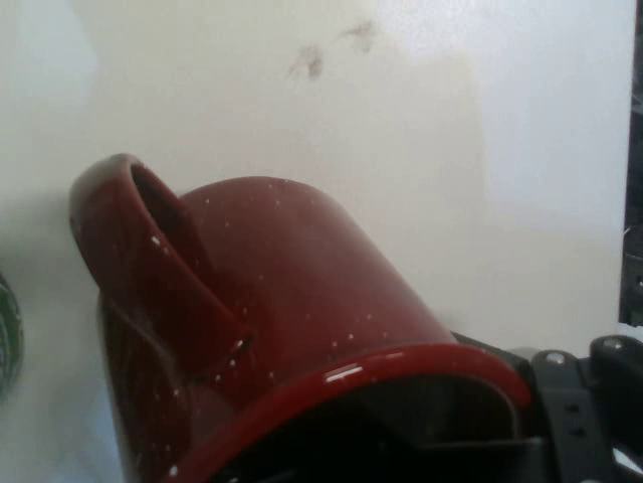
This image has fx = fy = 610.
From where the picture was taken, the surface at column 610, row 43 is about 23.6 cm away.
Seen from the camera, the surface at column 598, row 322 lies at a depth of 25.9 cm.
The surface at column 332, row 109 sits 22.3 cm from the camera.
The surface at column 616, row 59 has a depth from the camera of 23.8 cm.
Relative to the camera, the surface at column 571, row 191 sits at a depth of 24.5 cm.
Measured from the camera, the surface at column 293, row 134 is 22.2 cm away.
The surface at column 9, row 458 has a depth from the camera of 22.4 cm.
